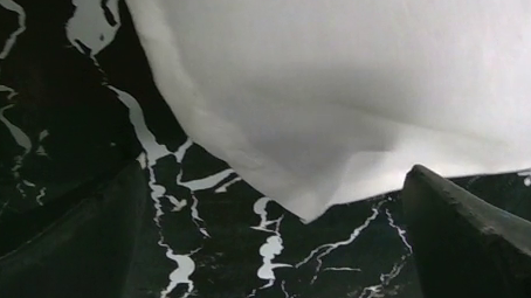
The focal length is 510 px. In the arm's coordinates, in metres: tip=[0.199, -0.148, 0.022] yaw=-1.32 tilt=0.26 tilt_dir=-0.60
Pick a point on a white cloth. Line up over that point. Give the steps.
White cloth: pixel (469, 0)
Spot straight below the gripper: (267, 155)
Offset right in the image ≈ 0.054 m
Offset up in the image ≈ 0.048 m
Image right, in the arm's axes = (cos(yaw), sin(yaw)) = (cos(-1.32), sin(-1.32)) = (0.248, -0.969)
Image up, in the arm's axes = (-sin(yaw), cos(yaw)) = (0.969, 0.248)
Move = offset right × image right + offset up × image up = 0.054 × (0.248, -0.969) + 0.048 × (0.969, 0.248) = (0.060, -0.040) m
Target = tip + move = (0.199, -0.148) + (0.060, -0.040) = (0.259, -0.188) m
Length of the move = √(0.060² + (-0.040)²) = 0.072 m
Lined up to begin with (within 0.02 m)? 0.072 ≥ 0.02, so no
